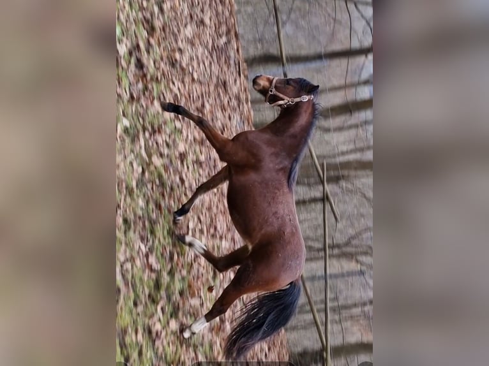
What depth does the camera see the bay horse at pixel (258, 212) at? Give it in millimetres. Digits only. 4646
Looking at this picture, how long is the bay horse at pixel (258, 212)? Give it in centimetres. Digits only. 255.0
